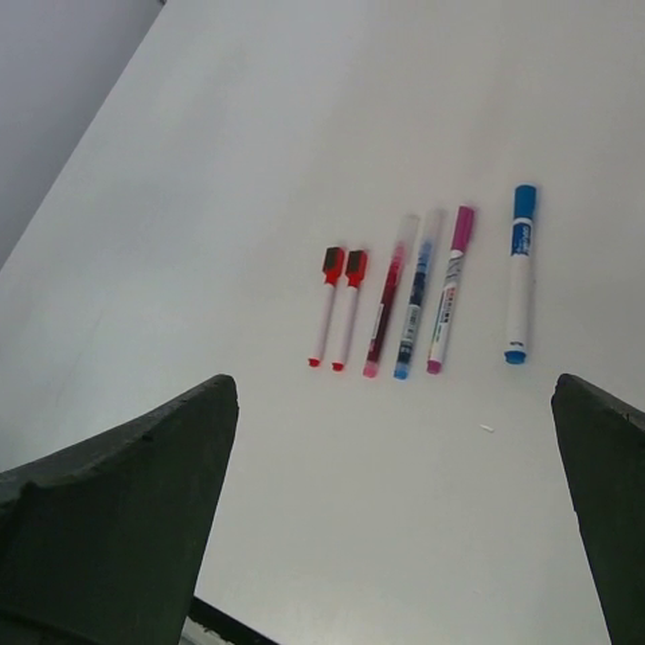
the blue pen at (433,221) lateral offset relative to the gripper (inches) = right 1.2
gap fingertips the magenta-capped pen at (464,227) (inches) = 11.3
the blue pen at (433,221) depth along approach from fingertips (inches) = 10.2
